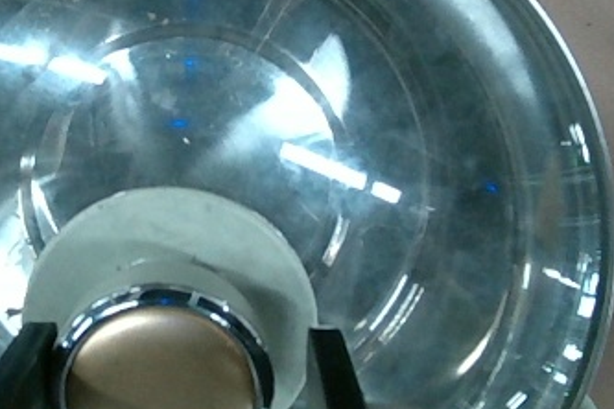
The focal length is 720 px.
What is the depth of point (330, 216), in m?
0.29
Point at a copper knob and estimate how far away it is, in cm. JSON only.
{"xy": [159, 387], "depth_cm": 13.9}
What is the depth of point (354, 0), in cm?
26.6
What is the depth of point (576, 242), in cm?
19.9
